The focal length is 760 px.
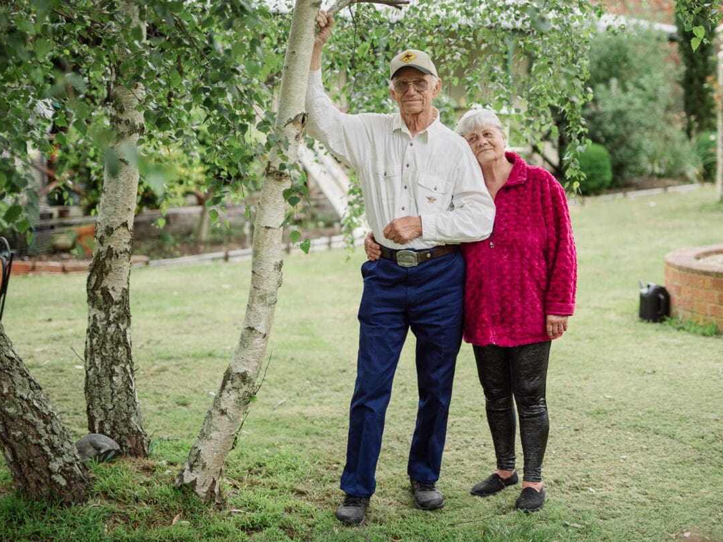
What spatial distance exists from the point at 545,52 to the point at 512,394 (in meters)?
1.79

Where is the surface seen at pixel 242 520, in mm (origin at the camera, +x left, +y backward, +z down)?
(513, -3296, 1077)

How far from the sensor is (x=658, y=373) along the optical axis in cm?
558

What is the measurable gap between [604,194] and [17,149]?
15.7m

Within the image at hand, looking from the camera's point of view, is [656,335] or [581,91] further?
[656,335]

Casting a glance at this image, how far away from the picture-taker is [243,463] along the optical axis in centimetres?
397

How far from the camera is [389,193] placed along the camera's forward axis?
337 centimetres

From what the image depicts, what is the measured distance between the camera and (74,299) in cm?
875

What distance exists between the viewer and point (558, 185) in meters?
3.42

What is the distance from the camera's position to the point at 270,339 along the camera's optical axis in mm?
6960

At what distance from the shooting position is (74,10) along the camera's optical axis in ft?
9.14

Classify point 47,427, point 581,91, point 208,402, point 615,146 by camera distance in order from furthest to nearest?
1. point 615,146
2. point 208,402
3. point 581,91
4. point 47,427

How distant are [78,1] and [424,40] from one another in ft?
6.39

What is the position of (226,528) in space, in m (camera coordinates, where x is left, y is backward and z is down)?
(0.57, -3.21, 1.08)

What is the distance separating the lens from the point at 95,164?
15.3 ft

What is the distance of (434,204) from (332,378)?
2.71 meters

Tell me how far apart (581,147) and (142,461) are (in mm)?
2707

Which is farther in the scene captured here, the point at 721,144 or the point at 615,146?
the point at 615,146

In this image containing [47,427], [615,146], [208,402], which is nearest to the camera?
[47,427]

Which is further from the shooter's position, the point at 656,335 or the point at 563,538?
the point at 656,335

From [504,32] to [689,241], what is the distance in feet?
24.1

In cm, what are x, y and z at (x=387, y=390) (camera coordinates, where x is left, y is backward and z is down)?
(-12, -339, 53)

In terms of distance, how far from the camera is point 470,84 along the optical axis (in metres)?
4.60
